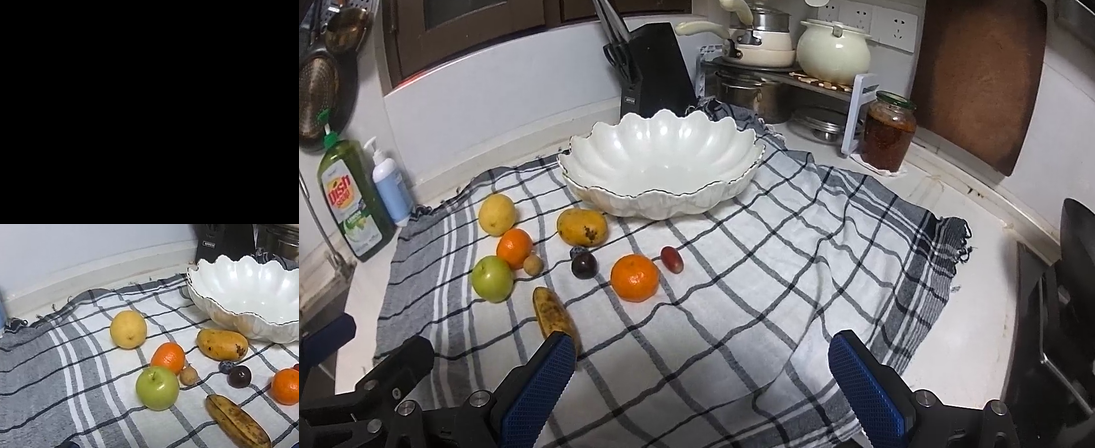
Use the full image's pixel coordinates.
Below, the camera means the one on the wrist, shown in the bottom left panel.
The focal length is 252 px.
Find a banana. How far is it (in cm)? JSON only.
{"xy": [240, 426], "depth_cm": 24.6}
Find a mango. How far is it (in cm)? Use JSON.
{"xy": [222, 344], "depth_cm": 33.3}
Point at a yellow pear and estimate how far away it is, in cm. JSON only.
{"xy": [128, 329], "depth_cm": 34.0}
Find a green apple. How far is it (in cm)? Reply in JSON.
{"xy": [157, 388], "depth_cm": 26.4}
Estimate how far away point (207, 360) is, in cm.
35.3
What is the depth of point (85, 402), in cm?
29.4
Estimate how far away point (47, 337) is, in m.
0.395
